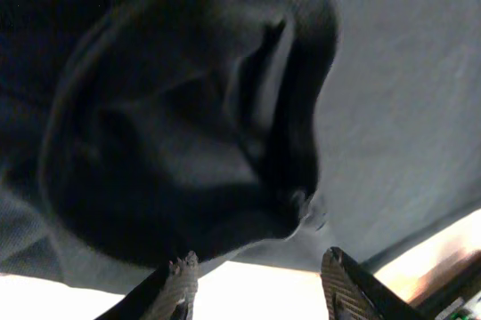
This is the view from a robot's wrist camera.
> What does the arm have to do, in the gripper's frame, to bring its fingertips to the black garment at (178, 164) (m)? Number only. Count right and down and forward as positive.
[-0.038, -0.010, +0.051]
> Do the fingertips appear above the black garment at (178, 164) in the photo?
no
